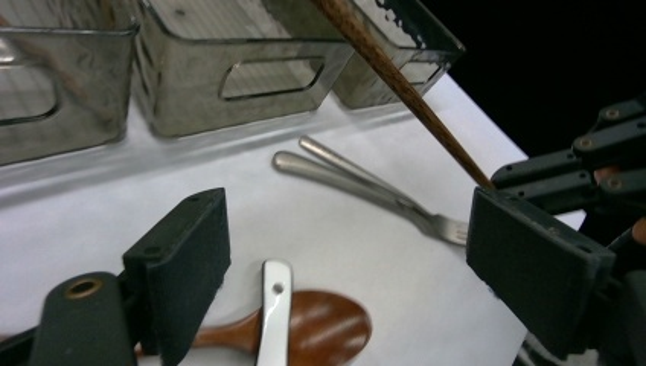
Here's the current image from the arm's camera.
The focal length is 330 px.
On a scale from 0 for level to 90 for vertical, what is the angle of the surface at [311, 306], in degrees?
14°

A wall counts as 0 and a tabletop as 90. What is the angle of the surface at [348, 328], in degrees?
75°

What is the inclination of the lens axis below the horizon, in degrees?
44°

